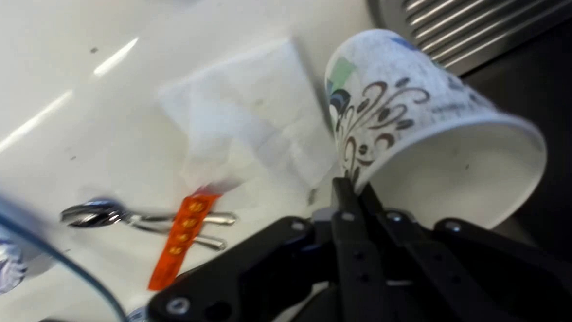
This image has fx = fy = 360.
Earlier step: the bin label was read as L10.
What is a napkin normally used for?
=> It is used for wiping hands and mouths or cleaning up small spills.
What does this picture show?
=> A black gripper is at a patterned paper cup above a white surface with a napkin, spoons and an orange-red packet on it.
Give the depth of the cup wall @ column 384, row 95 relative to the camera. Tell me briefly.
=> The distance between the lens and the cup wall @ column 384, row 95 is 6.5 in.
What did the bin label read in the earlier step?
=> L10
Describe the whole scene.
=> A black gripper reaches in from the bottom of the view towards a tipped paper cup with a brown swirl pattern. On the white surface there are a crumpled white napkin, metal spoons and an orange-red packet, along with a few dark specks. A ridged metal piece and a dark area are visible at the upper right.
